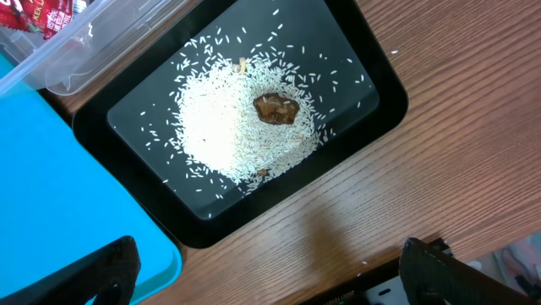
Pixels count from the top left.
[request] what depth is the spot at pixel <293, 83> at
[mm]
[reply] Somewhere near 278 mm.
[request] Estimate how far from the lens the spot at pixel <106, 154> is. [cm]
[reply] Roughly 27.6 cm from the viewpoint.
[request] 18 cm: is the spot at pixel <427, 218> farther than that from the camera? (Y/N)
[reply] Y
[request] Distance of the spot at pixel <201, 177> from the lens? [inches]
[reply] 12.3 in.
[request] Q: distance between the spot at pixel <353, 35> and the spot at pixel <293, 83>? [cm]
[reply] I get 7.2 cm.
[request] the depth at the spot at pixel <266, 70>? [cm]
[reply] Close to 27.3 cm.
